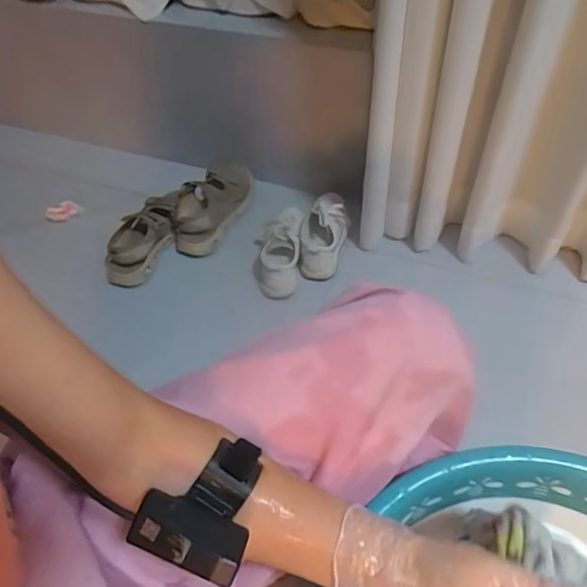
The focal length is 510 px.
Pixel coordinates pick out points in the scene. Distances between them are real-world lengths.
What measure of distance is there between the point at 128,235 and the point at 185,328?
245mm

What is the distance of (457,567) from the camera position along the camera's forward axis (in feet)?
1.008

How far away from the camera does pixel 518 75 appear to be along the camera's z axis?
93.4cm

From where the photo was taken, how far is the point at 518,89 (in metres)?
0.953

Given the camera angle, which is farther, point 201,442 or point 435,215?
point 435,215

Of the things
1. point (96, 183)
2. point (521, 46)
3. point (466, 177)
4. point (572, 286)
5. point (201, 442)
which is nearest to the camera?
point (201, 442)

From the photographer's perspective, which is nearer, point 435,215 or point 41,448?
point 41,448

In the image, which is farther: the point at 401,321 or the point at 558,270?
the point at 558,270

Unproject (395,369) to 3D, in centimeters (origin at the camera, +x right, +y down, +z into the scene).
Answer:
(7.4, 5.5, 36.6)

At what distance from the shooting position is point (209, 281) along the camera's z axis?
115.8cm

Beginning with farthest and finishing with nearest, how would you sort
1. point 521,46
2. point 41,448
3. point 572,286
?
point 572,286 > point 521,46 > point 41,448

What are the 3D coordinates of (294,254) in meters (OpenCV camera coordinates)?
(0.002, -0.077, 1.003)

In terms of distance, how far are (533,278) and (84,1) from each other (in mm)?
1091

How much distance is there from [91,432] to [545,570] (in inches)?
11.36

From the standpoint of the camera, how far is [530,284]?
3.292 ft

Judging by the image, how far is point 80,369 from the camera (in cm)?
29.1

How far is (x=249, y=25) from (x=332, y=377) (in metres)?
0.826

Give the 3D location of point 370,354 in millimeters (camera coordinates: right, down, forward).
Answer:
(57, 45, 370)

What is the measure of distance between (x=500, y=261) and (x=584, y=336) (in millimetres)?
221

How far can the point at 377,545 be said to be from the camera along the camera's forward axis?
1.095ft

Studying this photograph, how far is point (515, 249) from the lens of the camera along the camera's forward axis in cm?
104.0

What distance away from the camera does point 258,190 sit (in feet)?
4.070

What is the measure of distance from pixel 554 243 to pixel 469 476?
2.096 ft
